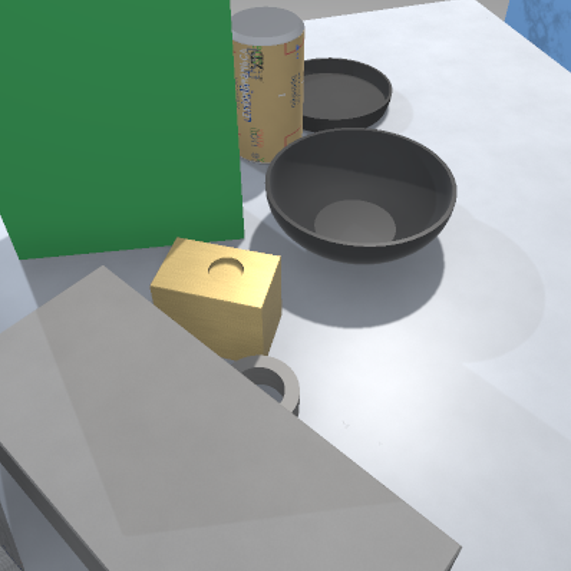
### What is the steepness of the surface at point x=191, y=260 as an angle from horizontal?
0°

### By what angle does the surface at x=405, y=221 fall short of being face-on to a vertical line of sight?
31°

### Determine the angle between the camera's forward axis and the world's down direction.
42°

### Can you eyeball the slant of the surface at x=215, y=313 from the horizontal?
90°

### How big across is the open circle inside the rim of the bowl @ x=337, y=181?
136 mm

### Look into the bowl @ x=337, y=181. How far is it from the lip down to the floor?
46 mm

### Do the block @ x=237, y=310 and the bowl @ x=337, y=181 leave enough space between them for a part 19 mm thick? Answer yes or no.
Yes

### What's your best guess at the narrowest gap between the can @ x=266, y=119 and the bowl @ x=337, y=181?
33 mm

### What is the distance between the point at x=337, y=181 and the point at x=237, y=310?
193 mm

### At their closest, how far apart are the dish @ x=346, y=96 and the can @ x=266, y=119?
5 mm

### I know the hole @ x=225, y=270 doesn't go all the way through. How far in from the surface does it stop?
4 mm

